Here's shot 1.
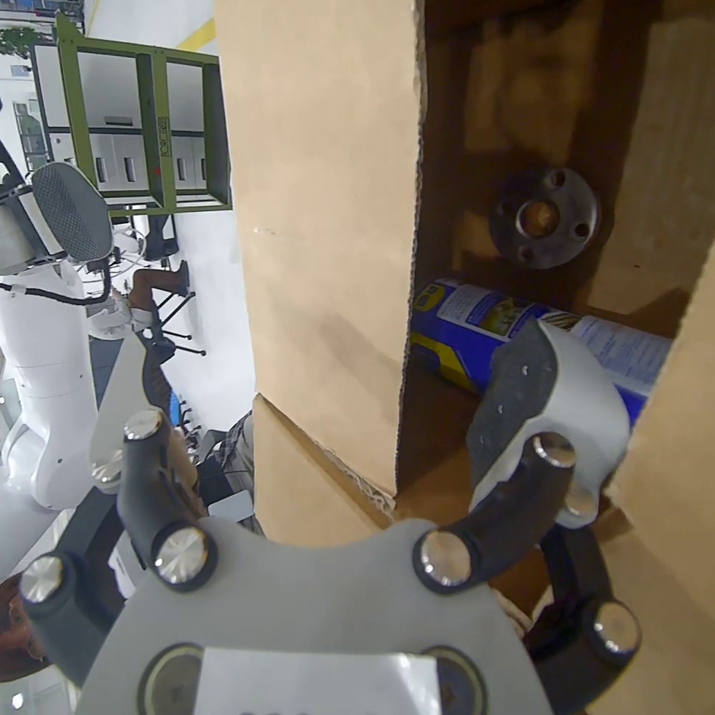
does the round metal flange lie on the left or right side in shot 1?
right
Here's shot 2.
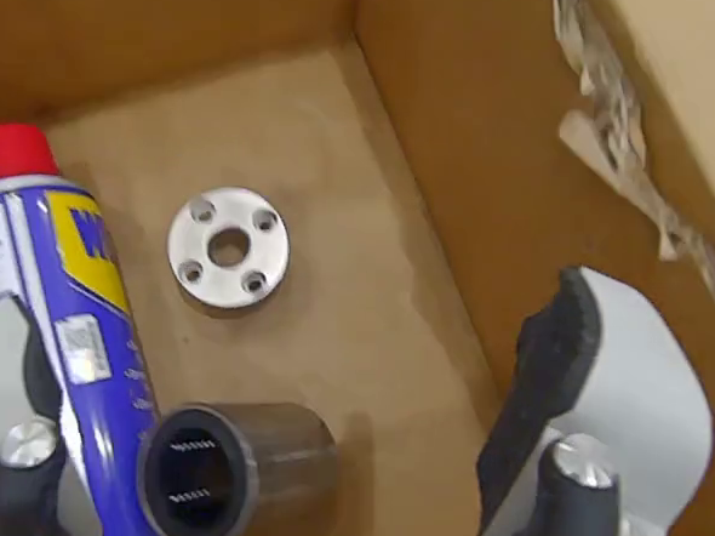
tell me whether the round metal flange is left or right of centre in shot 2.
left
